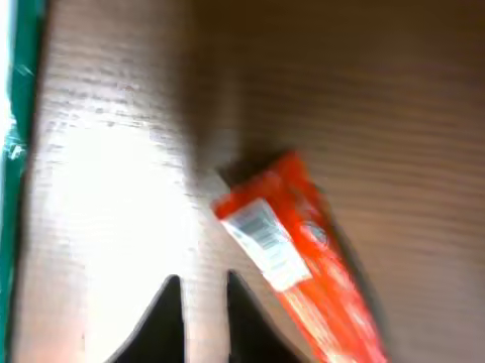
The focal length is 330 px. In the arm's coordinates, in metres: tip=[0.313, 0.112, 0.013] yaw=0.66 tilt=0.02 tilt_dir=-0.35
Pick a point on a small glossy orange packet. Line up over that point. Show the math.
Small glossy orange packet: pixel (271, 213)
Going straight down, the gripper lands at: (194, 241)
Gap right in the picture ≈ 0.025 m
Gap up in the picture ≈ 0.016 m
Picture right, in the arm's axes = (cos(yaw), sin(yaw)) = (cos(0.66), sin(0.66)) = (0.790, 0.613)
Picture up, in the arm's axes = (-sin(yaw), cos(yaw)) = (-0.613, 0.790)
Move = gap right × picture right + gap up × picture up = 0.025 × (0.790, 0.613) + 0.016 × (-0.613, 0.790) = (0.010, 0.028) m
Target = tip + move = (0.313, 0.112) + (0.010, 0.028) = (0.323, 0.140) m
Length of the move = √(0.010² + 0.028²) = 0.030 m
Already lined up (within 0.02 m)? 0.030 ≥ 0.02, so no
